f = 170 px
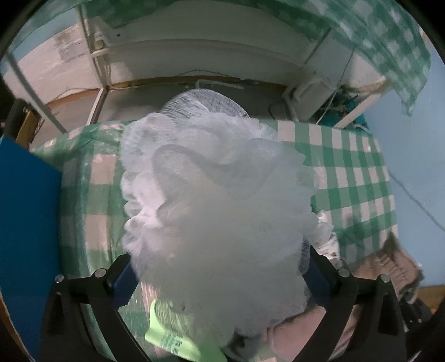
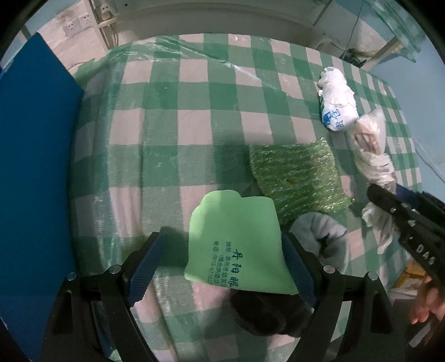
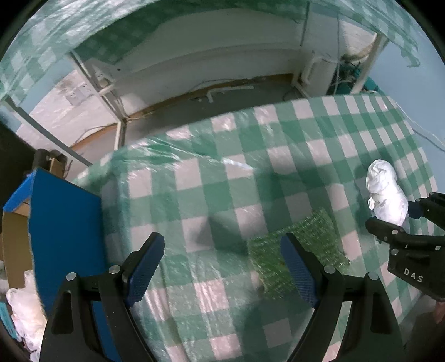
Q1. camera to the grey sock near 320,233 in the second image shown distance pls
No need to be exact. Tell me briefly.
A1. Somewhere near 112 mm.

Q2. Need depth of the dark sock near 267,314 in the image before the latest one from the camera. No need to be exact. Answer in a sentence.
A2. The camera is 90 mm from the dark sock near 267,314 in the image before the latest one.

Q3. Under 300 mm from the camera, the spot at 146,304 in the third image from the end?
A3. yes

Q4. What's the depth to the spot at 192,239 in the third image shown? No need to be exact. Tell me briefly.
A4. Depth: 170 mm.

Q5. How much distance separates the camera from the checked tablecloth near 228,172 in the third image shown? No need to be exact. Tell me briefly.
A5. 193 mm, roughly.

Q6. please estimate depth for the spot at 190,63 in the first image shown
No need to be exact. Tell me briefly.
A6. Somewhere near 568 mm.

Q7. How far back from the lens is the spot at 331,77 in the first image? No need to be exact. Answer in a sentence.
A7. It's 515 mm away.

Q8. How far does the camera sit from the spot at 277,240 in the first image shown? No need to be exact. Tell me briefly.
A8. Maybe 84 mm.

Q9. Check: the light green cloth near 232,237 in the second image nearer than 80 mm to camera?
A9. no

